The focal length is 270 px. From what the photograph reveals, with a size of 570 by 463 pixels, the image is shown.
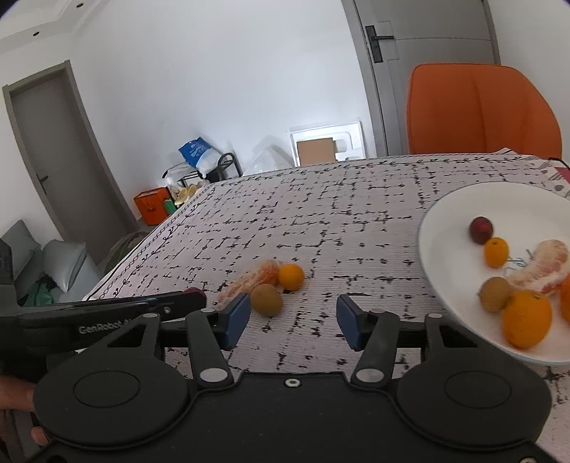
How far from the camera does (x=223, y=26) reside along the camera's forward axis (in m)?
1.304

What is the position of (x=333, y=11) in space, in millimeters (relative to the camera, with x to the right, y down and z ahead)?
(233, -1277, 1104)

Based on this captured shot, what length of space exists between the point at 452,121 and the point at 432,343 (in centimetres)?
64.7

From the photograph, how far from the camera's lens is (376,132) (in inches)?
58.47

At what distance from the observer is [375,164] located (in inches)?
16.14

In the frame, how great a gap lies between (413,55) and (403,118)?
0.401m

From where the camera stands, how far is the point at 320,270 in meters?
0.244

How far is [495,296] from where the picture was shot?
0.446 ft

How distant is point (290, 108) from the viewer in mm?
1572

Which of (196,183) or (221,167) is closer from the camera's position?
(221,167)

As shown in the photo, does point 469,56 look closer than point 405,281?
No

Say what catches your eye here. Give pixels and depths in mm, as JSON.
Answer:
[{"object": "bench", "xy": [321, 221], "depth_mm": 306}, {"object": "white plate", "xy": [445, 221], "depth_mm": 209}, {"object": "kiwi", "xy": [266, 299], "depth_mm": 209}]

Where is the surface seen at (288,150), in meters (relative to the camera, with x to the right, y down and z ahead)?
(-0.028, -0.579, 1.749)

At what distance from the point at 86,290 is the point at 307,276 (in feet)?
5.261

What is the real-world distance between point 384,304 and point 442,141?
514 mm

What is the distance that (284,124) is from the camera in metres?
1.652

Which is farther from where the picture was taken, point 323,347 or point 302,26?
point 302,26

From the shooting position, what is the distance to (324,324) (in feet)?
0.640
